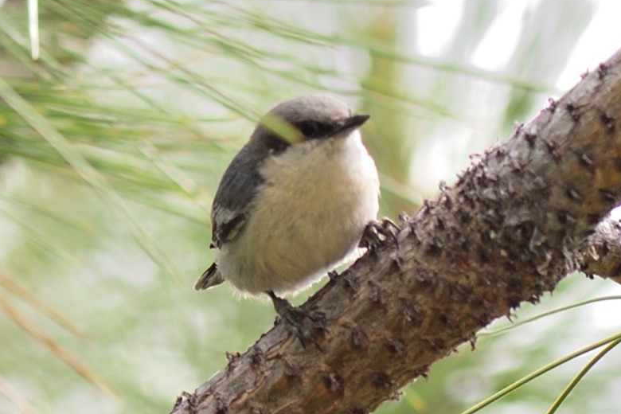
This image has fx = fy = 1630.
Please work out how wide the bird is. (Unit: inches) Round it. Reply in plain English. Around 2 inches across.
